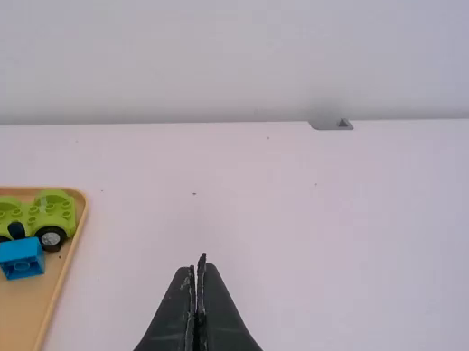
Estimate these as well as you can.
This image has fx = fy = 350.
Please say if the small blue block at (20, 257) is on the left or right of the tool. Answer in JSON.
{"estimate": "left"}
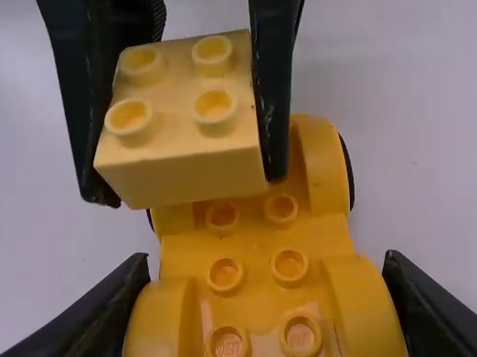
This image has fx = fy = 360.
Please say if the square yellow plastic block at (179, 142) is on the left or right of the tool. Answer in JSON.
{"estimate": "left"}
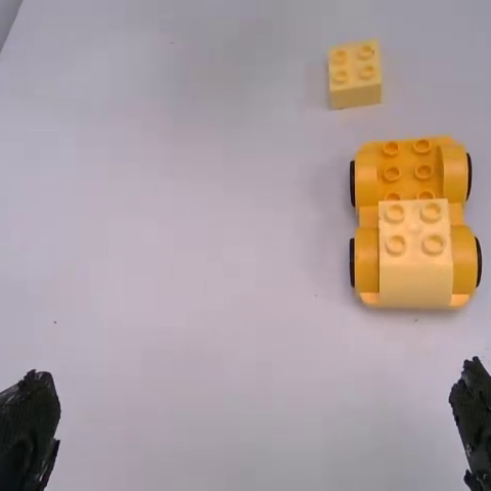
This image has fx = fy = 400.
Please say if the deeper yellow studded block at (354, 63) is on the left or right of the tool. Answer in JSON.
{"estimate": "right"}
